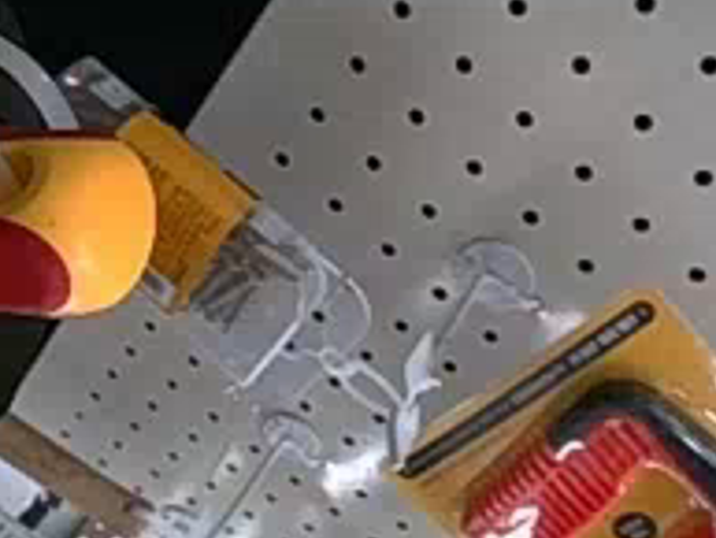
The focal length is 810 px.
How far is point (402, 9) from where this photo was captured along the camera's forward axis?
0.275 meters

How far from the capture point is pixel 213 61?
1.146ft

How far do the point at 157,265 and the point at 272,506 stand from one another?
27.1 cm

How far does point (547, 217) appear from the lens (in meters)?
0.299

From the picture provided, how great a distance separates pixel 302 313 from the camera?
0.236 m

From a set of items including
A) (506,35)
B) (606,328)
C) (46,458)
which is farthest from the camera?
(46,458)

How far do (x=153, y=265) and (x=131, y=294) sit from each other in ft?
0.573

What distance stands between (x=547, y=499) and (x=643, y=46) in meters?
0.151

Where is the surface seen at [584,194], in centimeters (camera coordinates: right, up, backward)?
(8.3, 2.7, -28.8)

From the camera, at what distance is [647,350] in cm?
24.2

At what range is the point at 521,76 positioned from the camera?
10.67 inches

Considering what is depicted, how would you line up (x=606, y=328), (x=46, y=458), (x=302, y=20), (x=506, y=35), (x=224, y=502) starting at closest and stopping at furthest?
(x=606, y=328), (x=506, y=35), (x=302, y=20), (x=46, y=458), (x=224, y=502)

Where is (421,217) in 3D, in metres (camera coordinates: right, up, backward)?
(0.026, 0.021, -0.322)

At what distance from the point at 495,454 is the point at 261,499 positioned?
0.245 metres

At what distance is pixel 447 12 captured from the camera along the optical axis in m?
0.268

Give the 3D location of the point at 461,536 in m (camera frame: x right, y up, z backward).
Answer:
(0.036, -0.091, -0.279)

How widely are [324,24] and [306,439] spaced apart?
22.7 cm

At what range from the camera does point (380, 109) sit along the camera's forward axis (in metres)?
0.301

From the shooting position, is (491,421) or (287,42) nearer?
(491,421)

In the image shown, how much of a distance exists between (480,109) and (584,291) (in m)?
0.085

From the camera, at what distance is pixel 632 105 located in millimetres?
262

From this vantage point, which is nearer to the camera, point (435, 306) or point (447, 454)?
point (447, 454)

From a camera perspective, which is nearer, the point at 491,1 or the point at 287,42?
the point at 491,1
